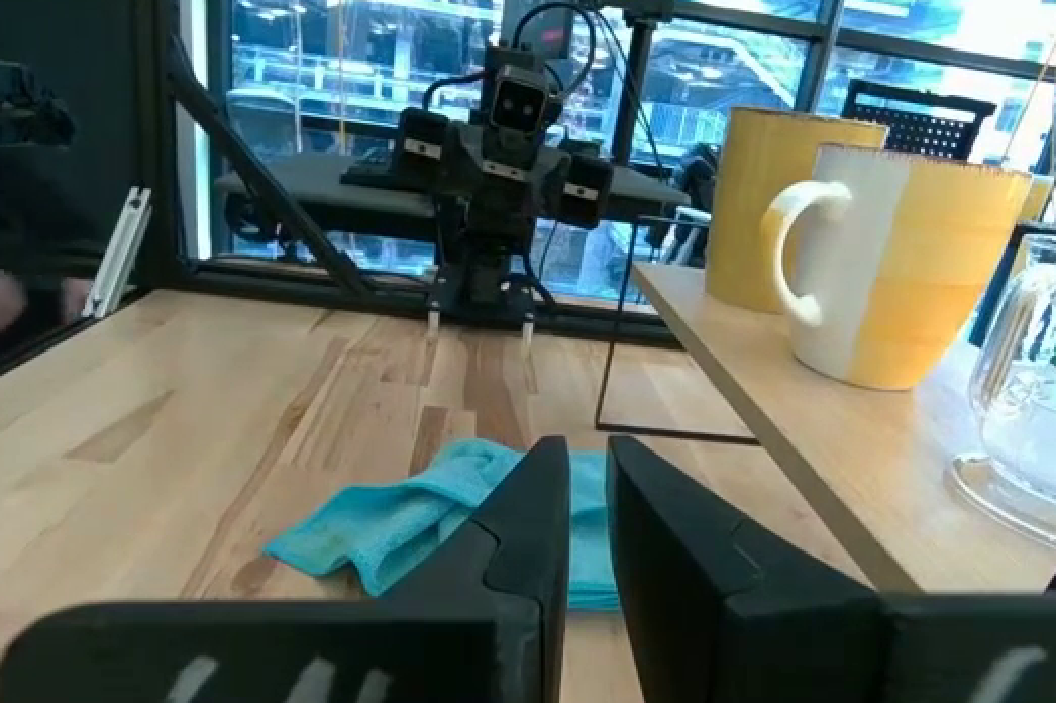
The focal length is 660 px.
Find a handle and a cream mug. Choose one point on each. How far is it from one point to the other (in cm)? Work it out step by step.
Handle: at (810, 194), depth: about 27.4 cm
Cream mug: at (905, 229), depth: about 26.7 cm
Offset in the image plane: about 4.0 cm
Depth offset = 27.4 - 26.7 = 0.7 cm
Distance = sqrt(offset in the image plane^2 + depth offset^2) = sqrt(4.0^2 + 0.7^2) = 4.1 cm
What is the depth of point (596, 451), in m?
0.52
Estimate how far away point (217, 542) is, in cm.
35.7
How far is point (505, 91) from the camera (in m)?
0.58
